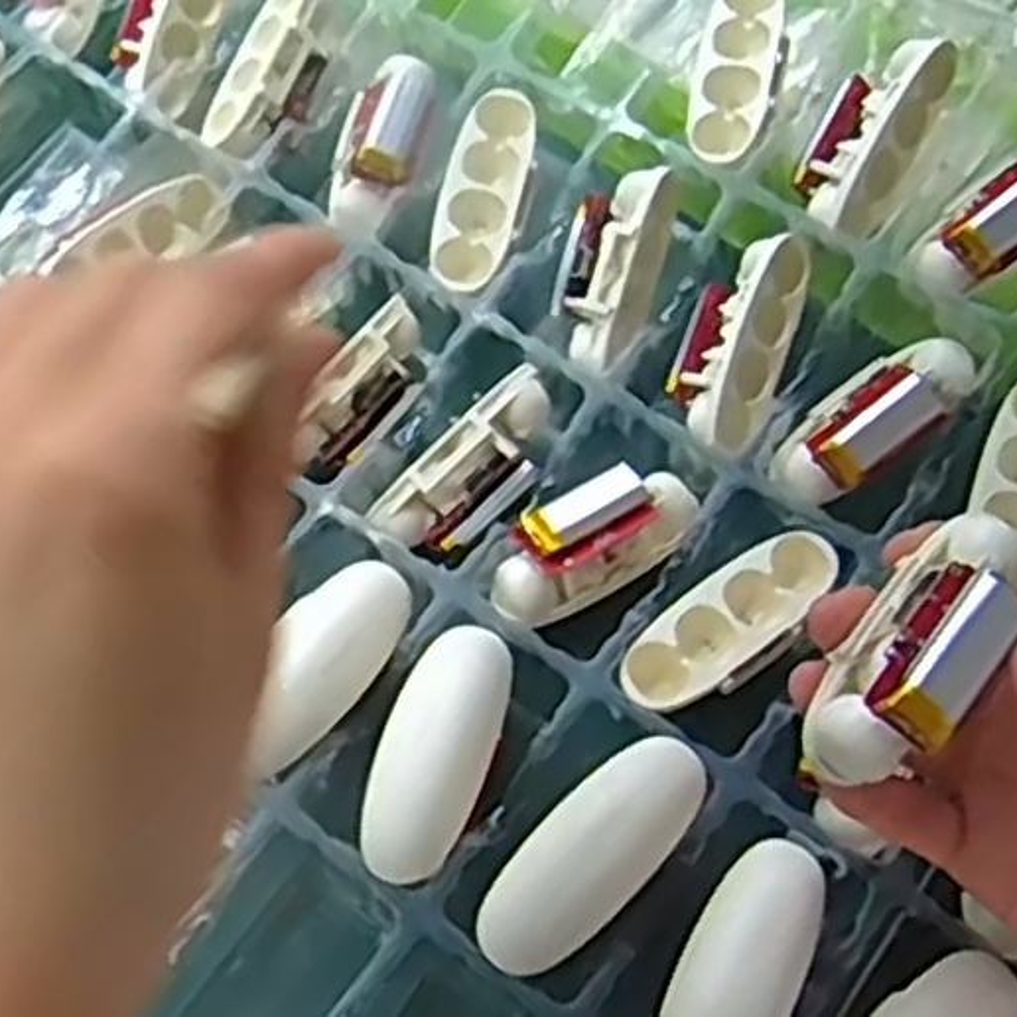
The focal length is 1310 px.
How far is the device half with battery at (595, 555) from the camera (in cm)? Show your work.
Opposite edges: (489, 599), (695, 495)
Actual size ~ 6.3 cm
Apparent size = sqrt((695 - 489)**2 + (599 - 495)**2) = 231 px
Depth = focal length * actual size / apparent size = 1310 * 6.3 / 231 = 35.7 cm
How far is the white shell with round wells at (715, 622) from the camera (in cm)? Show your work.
Opposite edges: (631, 700), (832, 546)
Actual size ~ 6.7 cm
Apparent size = sqrt((832 - 631)**2 + (700 - 546)**2) = 253 px
Depth = focal length * actual size / apparent size = 1310 * 6.7 / 253 = 34.7 cm
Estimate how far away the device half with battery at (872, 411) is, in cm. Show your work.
Opposite edges: (783, 489), (964, 347)
Actual size ~ 6.3 cm
Apparent size = sqrt((964 - 783)**2 + (489 - 347)**2) = 230 px
Depth = focal length * actual size / apparent size = 1310 * 6.3 / 230 = 35.9 cm
